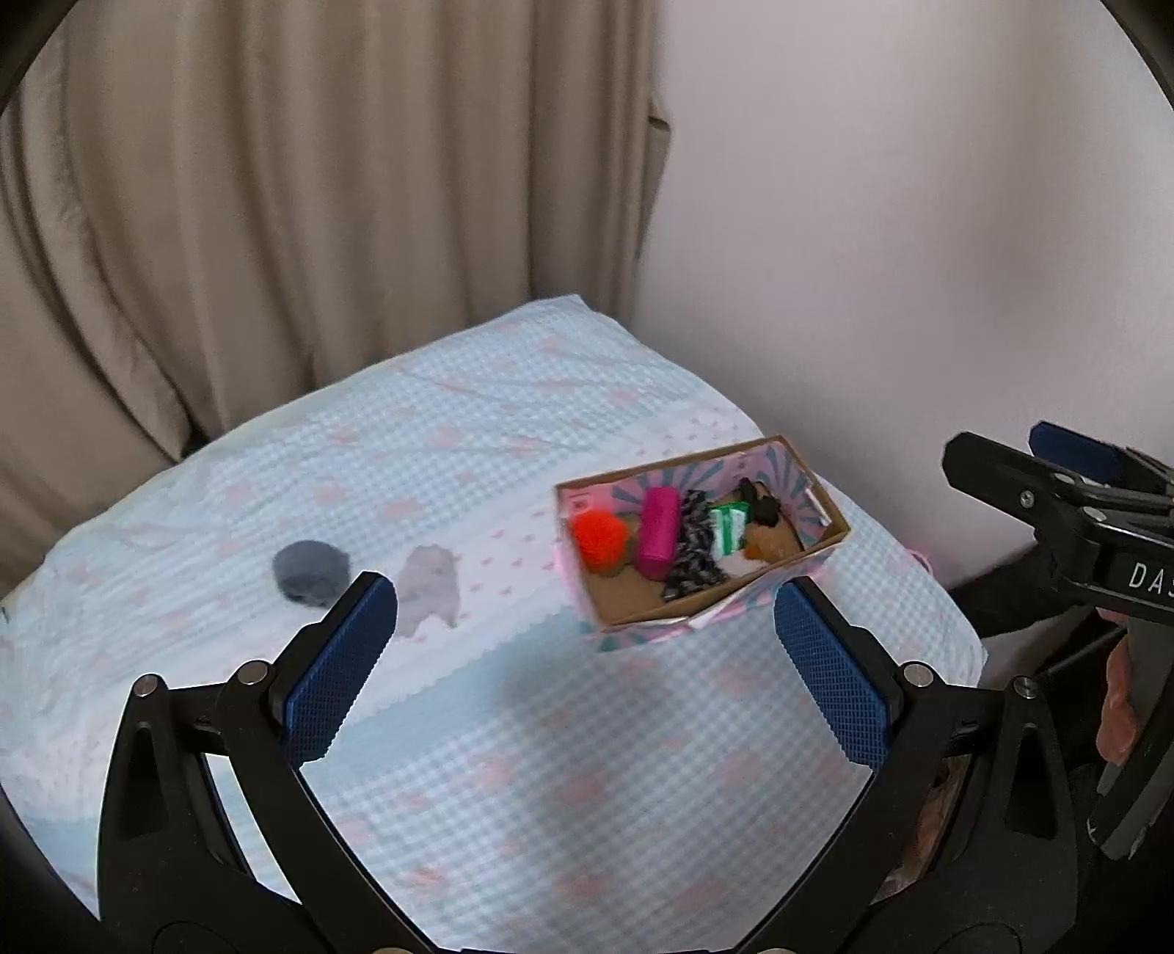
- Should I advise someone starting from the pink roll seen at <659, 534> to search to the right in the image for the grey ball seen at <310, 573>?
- No.
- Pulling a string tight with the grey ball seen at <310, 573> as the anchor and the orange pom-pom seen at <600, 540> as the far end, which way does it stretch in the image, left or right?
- Right.
